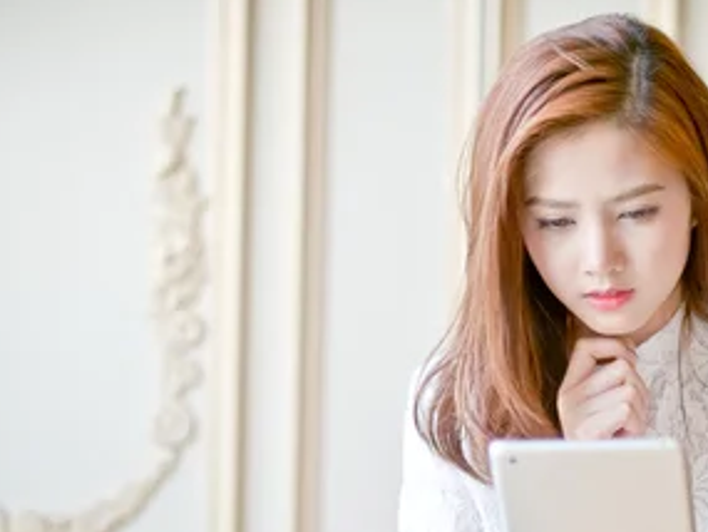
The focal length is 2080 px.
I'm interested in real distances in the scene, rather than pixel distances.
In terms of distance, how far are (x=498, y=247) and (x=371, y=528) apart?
1669mm

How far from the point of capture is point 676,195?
2.17 m

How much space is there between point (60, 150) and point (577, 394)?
6.09 ft

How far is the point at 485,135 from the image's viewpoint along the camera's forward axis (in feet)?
7.30

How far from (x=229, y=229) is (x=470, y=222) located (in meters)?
1.59

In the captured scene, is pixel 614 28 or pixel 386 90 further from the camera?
pixel 386 90

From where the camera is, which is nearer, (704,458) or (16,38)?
(704,458)

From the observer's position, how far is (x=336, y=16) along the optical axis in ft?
12.6

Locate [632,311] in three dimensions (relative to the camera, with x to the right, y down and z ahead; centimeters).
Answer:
(29, 5, 217)

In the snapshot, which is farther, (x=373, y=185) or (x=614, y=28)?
(x=373, y=185)

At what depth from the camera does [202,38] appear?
385 centimetres

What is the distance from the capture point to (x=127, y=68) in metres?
3.86

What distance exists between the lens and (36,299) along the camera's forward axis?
384cm

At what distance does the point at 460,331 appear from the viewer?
2.28 m

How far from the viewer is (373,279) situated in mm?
3797

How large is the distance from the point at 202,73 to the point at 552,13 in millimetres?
649

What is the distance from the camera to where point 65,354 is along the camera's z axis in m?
3.83

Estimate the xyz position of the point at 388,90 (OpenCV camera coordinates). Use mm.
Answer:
(64, -319, 3813)

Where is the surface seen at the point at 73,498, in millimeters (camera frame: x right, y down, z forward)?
(-512, 424, 3820)

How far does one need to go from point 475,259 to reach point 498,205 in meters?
0.08

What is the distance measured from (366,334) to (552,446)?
211cm
